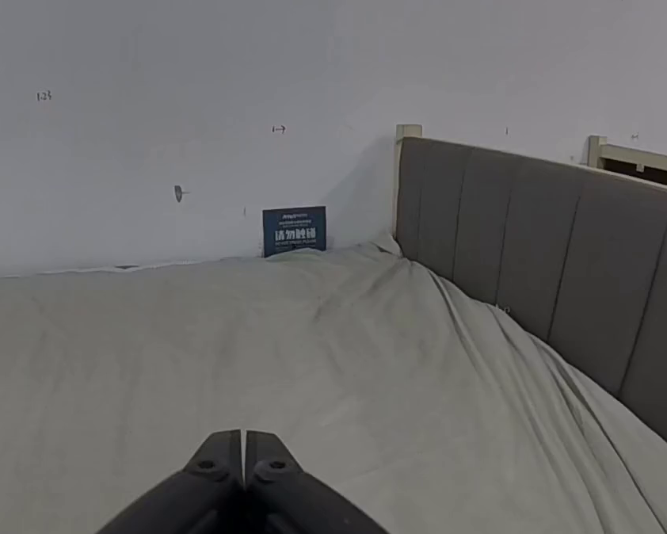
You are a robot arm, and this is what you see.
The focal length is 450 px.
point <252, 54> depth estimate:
105 centimetres
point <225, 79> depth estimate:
105 centimetres
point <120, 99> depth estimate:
98 centimetres
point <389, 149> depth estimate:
124 centimetres
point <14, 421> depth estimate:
47 centimetres
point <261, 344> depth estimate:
72 centimetres
